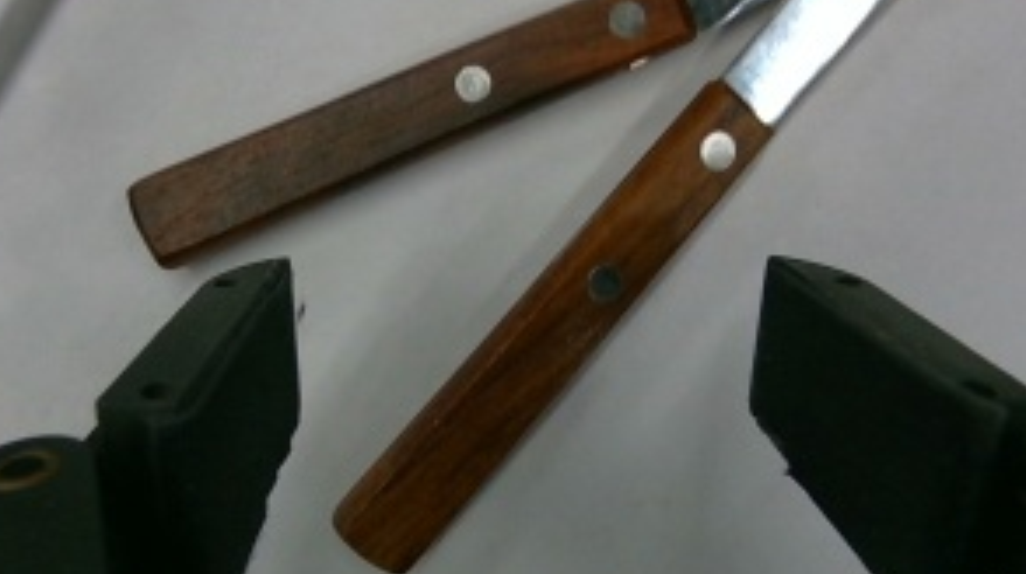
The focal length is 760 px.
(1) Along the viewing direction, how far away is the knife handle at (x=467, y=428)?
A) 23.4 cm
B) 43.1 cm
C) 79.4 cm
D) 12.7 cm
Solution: D
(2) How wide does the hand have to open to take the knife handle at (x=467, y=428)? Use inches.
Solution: 0.6 in
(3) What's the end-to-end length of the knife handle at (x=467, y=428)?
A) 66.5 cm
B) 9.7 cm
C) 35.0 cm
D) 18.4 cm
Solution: B
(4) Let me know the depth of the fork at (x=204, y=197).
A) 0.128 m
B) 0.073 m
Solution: A
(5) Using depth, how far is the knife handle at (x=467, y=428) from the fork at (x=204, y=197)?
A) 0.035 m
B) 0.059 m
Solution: B
